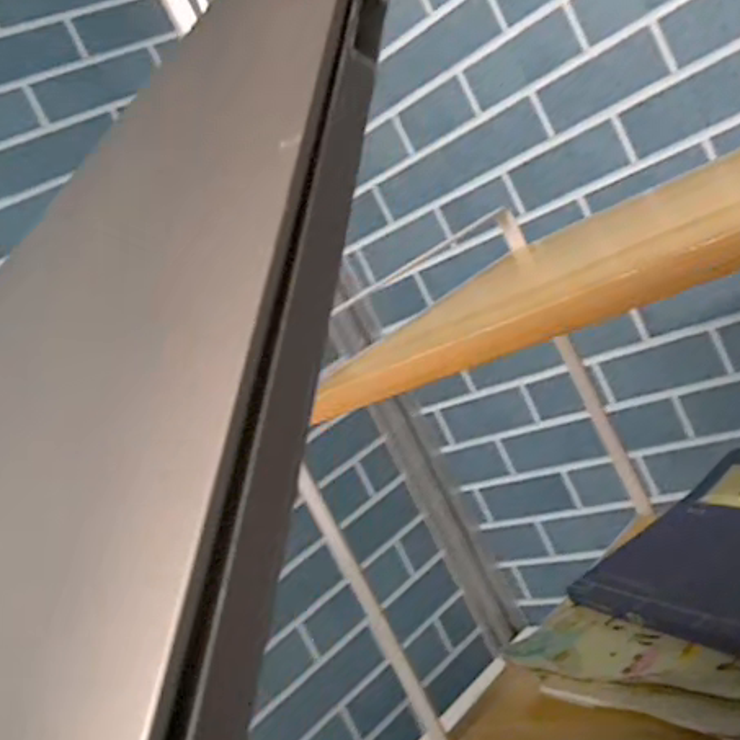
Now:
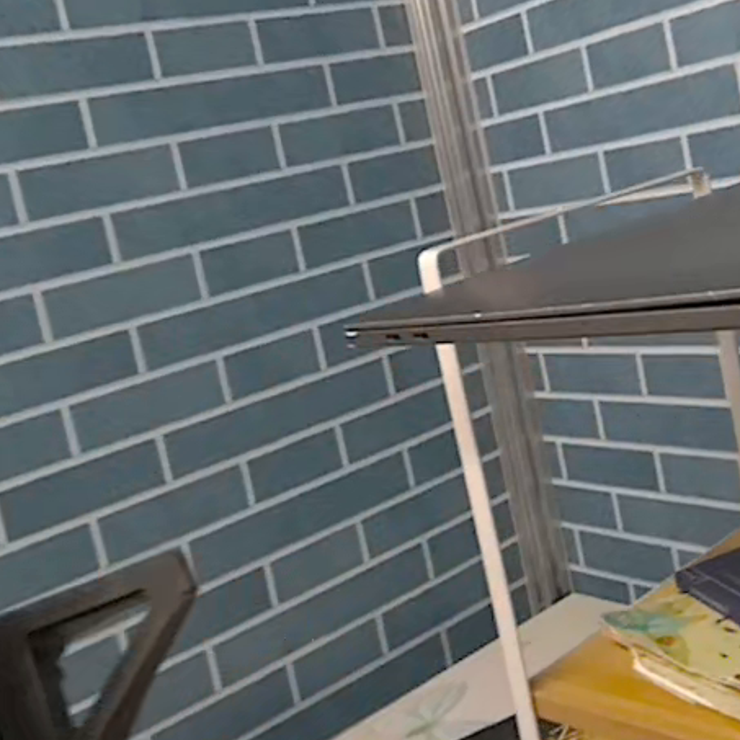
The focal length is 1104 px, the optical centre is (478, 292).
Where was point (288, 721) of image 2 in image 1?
out of view
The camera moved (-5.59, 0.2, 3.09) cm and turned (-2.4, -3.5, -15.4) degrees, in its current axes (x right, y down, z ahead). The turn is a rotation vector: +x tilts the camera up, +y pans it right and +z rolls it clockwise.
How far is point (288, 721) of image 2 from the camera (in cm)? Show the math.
Same point in image 1: out of view, so can't triangulate
Depth ≈ 91.7 cm
